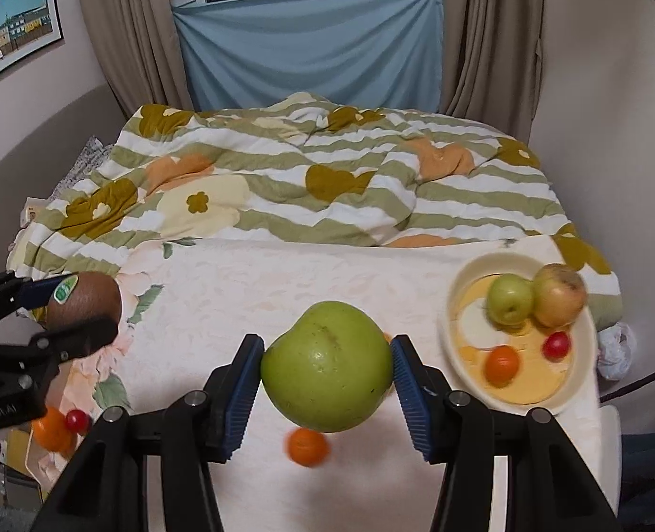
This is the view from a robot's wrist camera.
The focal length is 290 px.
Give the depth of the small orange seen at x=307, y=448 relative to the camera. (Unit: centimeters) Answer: The camera is 19.8 centimeters from the small orange seen at x=307, y=448.
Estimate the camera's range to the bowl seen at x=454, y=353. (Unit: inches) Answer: Close to 9.2 inches.
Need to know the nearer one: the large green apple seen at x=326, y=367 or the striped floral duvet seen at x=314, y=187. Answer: Pretty sure it's the large green apple.
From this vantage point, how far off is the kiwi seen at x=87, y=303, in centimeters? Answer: I'd say 11.7 centimeters.
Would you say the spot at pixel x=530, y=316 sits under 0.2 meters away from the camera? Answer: no
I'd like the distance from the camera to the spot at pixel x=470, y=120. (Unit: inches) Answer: Depth: 41.7 inches.
